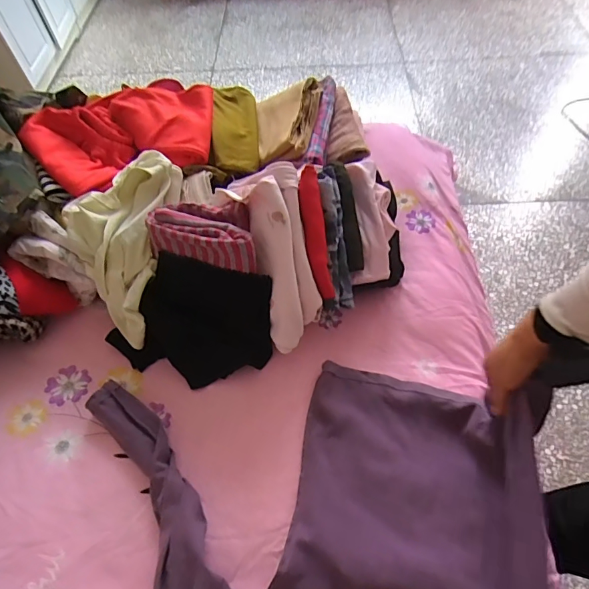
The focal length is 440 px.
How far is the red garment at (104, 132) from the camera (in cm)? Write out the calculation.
Endpoints: (20, 140), (213, 92)
Actual size ≈ 38.4 cm
Apparent size = sqrt((213 - 20)^2 + (140 - 92)^2) = 199 px
Depth = focal length * actual size / apparent size = 440 * 38.4 / 199 = 84.9 cm
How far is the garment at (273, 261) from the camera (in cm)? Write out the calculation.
Endpoints: (230, 183), (294, 349)
Actual size ≈ 28.1 cm
Apparent size = sqrt((294 - 230)^2 + (349 - 183)^2) = 178 px
Depth = focal length * actual size / apparent size = 440 * 28.1 / 178 = 69.5 cm
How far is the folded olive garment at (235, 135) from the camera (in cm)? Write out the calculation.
Endpoints: (231, 87), (236, 173)
Actual size ≈ 17.8 cm
Apparent size = sqrt((236 - 231)^2 + (173 - 87)^2) = 86 px
Depth = focal length * actual size / apparent size = 440 * 17.8 / 86 = 91.1 cm
